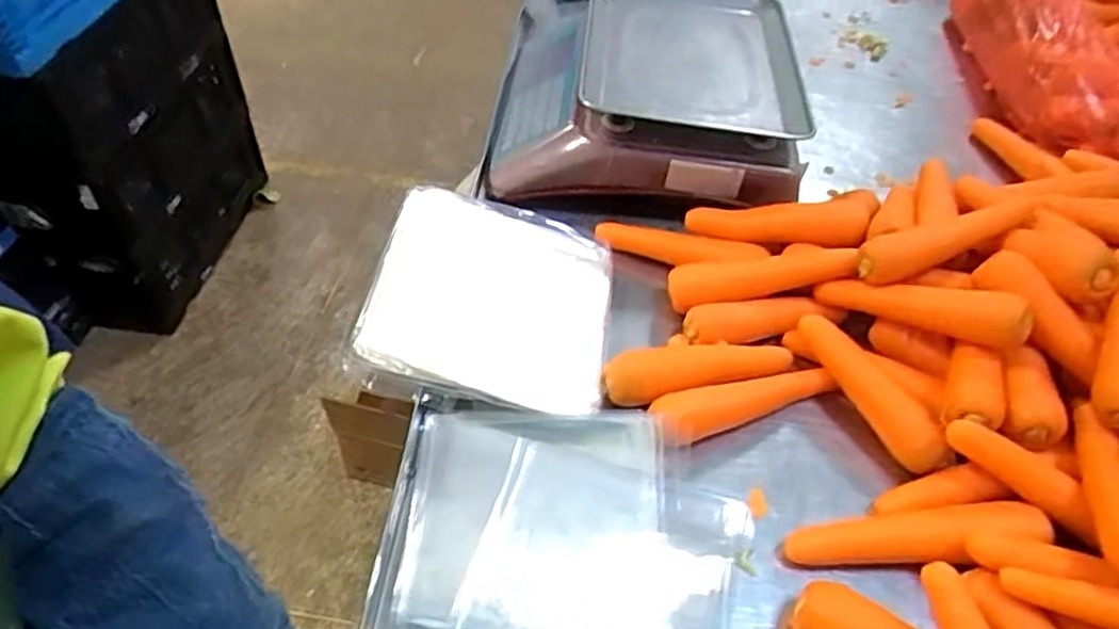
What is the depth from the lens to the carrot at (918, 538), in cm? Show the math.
Edge pixels: (781, 555), (1052, 525)
Physical span across the line of sight ≈ 20.6 cm
Span in pixels = √((1052 − 781)² + (555 − 525)²) = 273 px
Focal length ≈ 750 px
Distance from the camera = focal length × physical span ÷ span in pixels = 750 × 20.6 ÷ 273 = 56.6 cm
